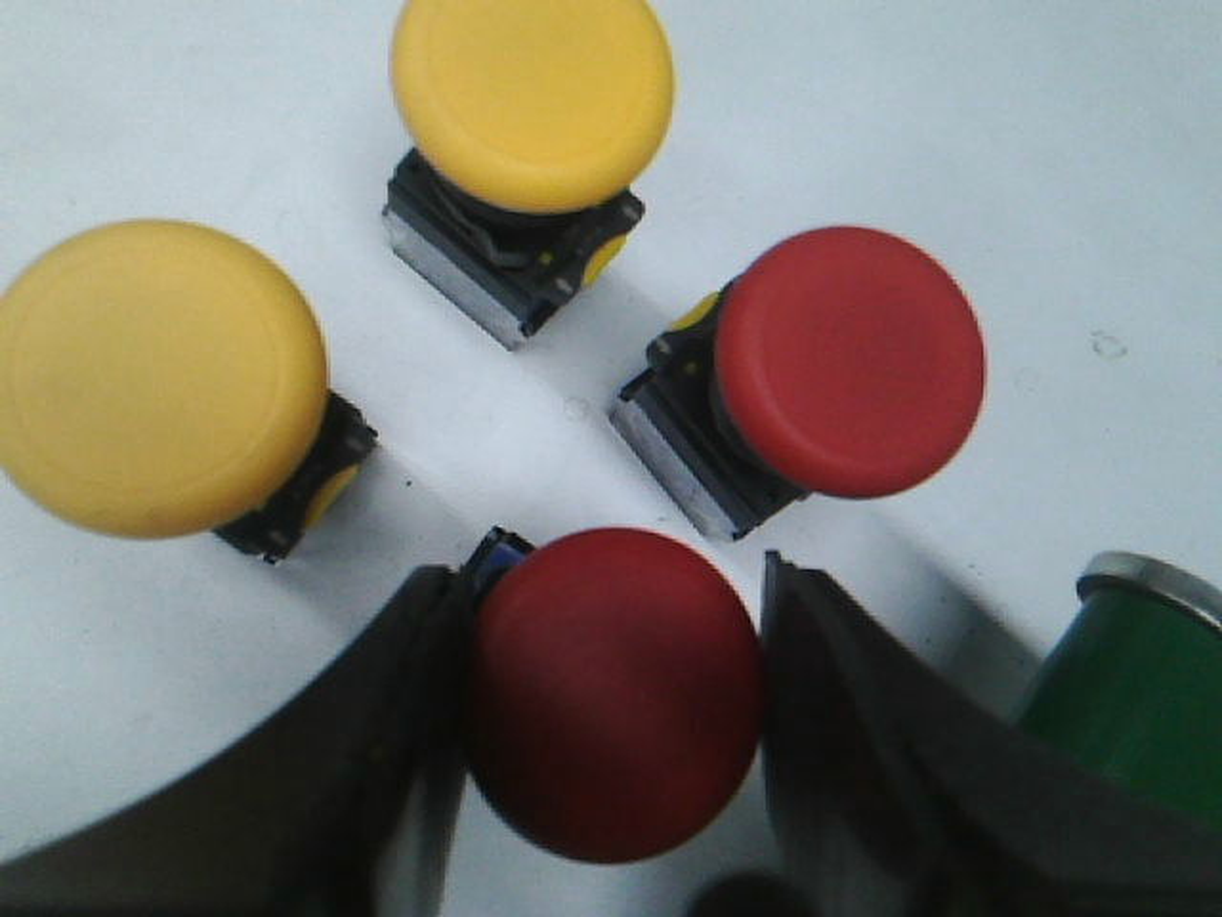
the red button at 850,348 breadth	0.038 metres
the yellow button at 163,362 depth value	0.109 metres
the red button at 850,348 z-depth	0.127 metres
